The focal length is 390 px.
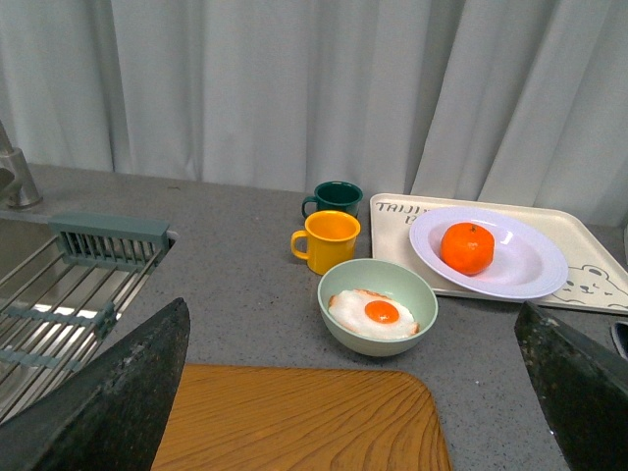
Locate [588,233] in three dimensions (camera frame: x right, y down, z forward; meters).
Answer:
(0.471, -0.014, 0.665)

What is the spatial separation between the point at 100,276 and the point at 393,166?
1.718ft

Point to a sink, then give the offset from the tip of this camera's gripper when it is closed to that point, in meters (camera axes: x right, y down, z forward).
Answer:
[49,295], offset (-0.406, 0.063, 0.479)

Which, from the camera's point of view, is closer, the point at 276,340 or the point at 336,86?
the point at 276,340

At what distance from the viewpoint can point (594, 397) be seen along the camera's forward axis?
0.243 ft

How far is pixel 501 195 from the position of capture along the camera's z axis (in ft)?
2.314

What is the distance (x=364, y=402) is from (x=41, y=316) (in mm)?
455

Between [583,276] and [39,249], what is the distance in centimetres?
85.0

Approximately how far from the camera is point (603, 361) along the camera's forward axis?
0.074 m

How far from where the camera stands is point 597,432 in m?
0.074

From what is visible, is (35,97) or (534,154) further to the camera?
(35,97)

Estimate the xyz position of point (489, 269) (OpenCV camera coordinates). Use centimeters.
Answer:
(26.1, 4.2, 58.0)

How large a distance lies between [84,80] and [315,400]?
2.224 feet

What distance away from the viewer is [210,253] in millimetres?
583

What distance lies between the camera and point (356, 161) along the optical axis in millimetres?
709

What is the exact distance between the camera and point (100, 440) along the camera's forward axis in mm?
65

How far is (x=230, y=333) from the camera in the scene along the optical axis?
45.0 centimetres

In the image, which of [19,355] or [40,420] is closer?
[40,420]
